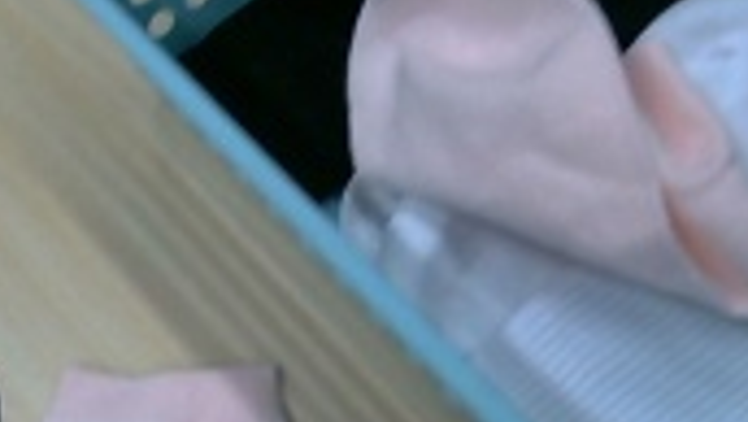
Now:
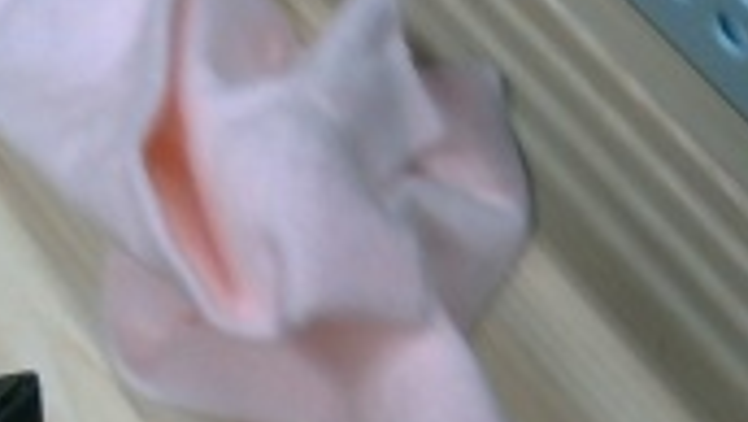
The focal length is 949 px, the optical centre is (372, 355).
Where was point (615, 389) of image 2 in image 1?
out of view
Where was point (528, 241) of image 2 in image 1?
out of view
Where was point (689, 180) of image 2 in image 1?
out of view
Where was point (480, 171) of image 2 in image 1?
out of view
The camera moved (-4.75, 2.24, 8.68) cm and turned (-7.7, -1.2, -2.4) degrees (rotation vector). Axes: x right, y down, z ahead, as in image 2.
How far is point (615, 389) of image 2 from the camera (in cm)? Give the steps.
In image 1: out of view, so can't triangulate
Depth ≈ 18.0 cm
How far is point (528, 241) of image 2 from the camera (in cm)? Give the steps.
In image 1: out of view, so can't triangulate
Depth ≈ 18.7 cm
